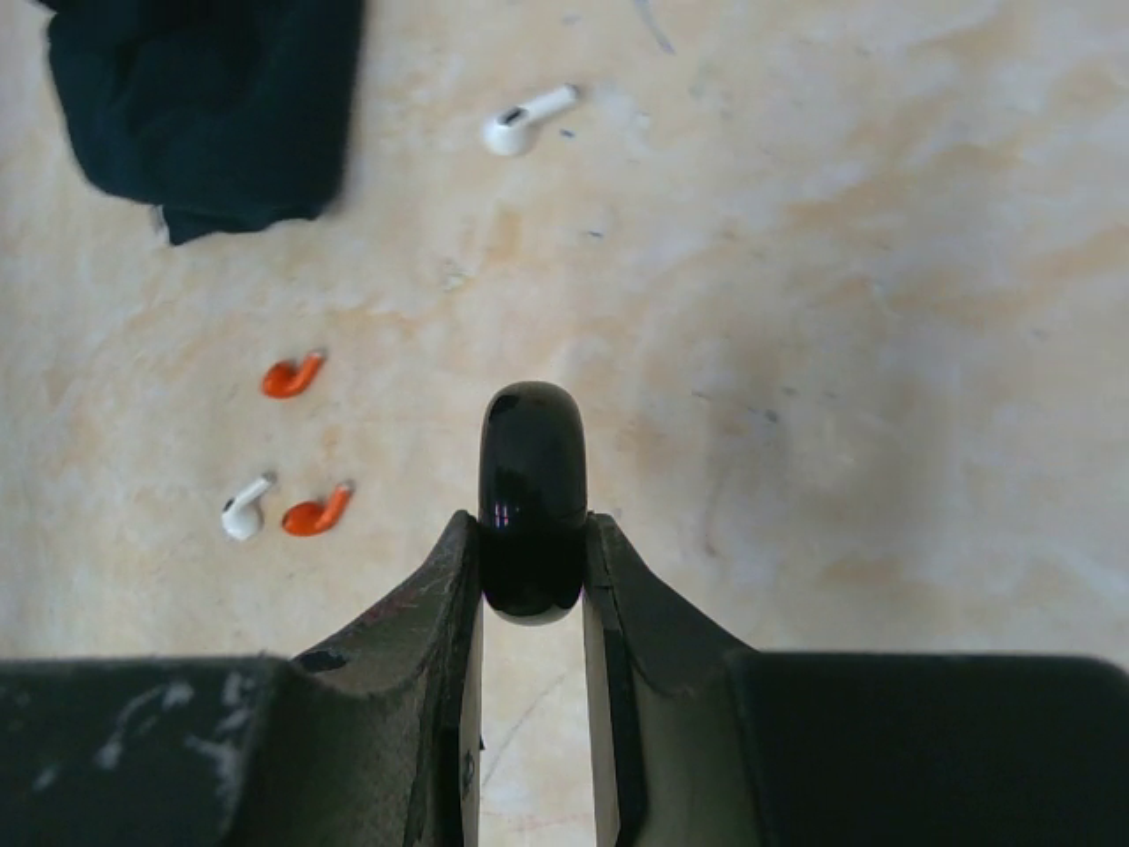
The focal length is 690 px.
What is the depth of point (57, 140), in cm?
41.3
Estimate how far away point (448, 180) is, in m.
0.24
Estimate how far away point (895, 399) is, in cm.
16.5
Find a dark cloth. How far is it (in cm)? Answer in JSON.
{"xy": [205, 106], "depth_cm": 26.0}
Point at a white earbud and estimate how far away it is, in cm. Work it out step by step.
Pixel: (512, 131)
Edges: (486, 145), (577, 100)
Size in the image = √((577 - 486)² + (145 - 100)²) = 102 px
Real size ≈ 3.2 cm
Distance from the camera = focal length · real size / size in the image = 690 · 3.2 / 102 = 21.6 cm
